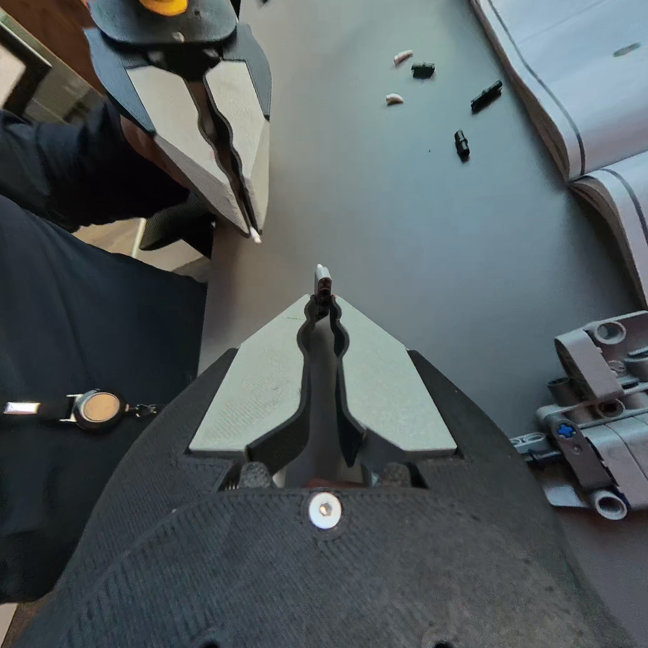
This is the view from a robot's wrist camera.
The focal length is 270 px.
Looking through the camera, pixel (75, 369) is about 22.1 centimetres away.
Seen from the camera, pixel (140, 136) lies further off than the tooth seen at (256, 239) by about 5.5 centimetres.
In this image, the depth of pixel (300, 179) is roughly 21.9 centimetres.
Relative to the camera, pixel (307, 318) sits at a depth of 11.4 centimetres.
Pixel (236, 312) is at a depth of 20.9 centimetres.
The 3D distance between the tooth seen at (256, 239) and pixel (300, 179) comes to 10.4 centimetres.
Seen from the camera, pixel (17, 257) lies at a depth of 22.5 centimetres.
